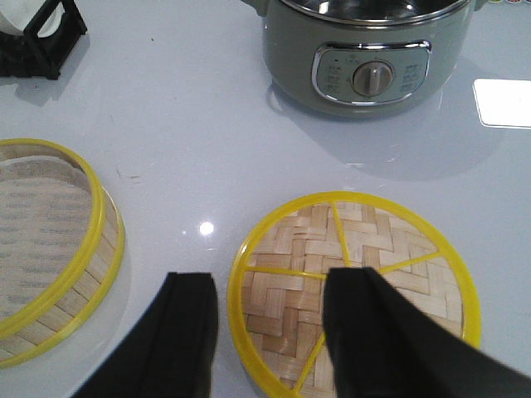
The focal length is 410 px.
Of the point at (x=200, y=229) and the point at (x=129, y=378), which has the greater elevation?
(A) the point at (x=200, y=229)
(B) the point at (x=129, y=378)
(B)
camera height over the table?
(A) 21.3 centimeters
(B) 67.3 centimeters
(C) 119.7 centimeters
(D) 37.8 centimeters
(D)
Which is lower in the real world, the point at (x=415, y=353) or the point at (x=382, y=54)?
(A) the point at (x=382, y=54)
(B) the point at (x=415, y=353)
(A)
